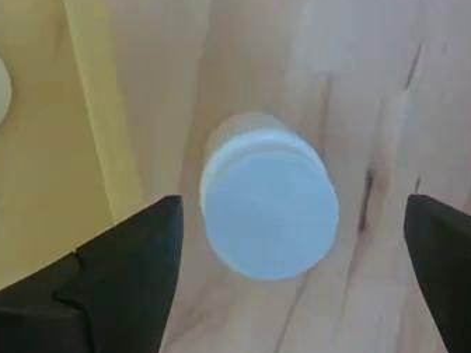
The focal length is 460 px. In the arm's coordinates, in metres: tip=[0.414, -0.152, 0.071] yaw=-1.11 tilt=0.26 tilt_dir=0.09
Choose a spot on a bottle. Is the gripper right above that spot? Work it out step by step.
Bottle: pixel (267, 196)
Going straight down, the gripper lands at: (291, 201)
Offset right in the image ≈ -0.007 m
Offset up in the image ≈ 0.001 m
Image right, in the arm's axes = (cos(yaw), sin(yaw)) = (cos(-1.11), sin(-1.11)) = (0.445, -0.896)
Image up, in the arm's axes = (-sin(yaw), cos(yaw)) = (0.896, 0.445)
Move = offset right · image right + offset up · image up = -0.007 · (0.445, -0.896) + 0.001 · (0.896, 0.445) = (-0.002, 0.007) m
New position = tip + move = (0.414, -0.152) + (-0.002, 0.007) = (0.412, -0.145) m
Length of the move = √((-0.002)² + 0.007²) = 0.007 m
Lined up (within 0.02 m)? 0.007 < 0.02, so yes
